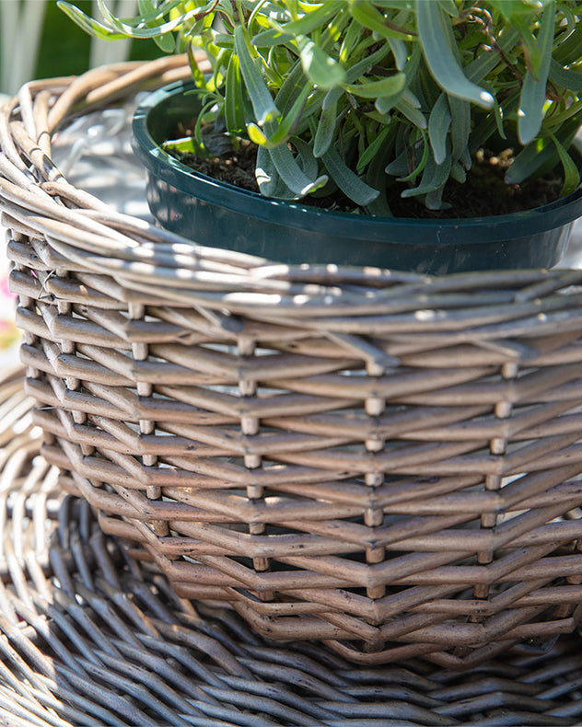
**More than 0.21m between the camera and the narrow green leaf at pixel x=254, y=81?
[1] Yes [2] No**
1

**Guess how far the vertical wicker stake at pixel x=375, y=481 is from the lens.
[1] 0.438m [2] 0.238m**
1

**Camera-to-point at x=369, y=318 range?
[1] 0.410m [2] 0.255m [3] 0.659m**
1

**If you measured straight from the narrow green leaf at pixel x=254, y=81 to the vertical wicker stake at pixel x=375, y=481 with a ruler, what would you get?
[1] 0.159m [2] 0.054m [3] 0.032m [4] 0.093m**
1

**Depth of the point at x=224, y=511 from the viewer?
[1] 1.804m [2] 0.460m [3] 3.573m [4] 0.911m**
2

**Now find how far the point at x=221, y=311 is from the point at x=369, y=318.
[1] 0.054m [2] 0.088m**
1

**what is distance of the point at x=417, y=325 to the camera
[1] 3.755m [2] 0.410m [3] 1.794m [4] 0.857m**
2

